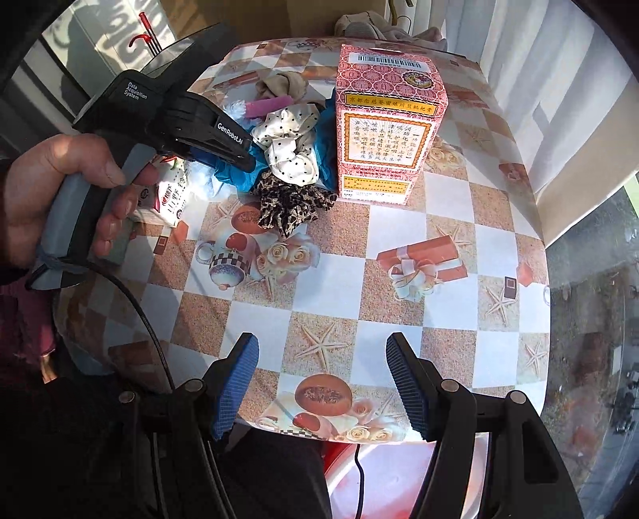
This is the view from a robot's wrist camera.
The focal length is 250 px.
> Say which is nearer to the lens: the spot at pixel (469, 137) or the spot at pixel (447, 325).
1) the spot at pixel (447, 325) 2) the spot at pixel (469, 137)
1) the spot at pixel (447, 325)
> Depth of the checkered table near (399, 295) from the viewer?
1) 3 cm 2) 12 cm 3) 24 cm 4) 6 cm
3) 24 cm
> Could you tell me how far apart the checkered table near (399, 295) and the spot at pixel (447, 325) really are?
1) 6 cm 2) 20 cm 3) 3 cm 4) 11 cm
1) 6 cm
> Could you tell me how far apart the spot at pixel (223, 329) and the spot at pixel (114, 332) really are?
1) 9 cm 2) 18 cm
2) 18 cm
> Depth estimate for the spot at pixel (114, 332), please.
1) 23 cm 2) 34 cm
1) 23 cm
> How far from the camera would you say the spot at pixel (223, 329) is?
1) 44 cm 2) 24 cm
2) 24 cm
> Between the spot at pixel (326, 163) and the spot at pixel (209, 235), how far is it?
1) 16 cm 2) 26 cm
1) 16 cm
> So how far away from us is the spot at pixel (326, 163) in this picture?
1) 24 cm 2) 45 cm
1) 24 cm
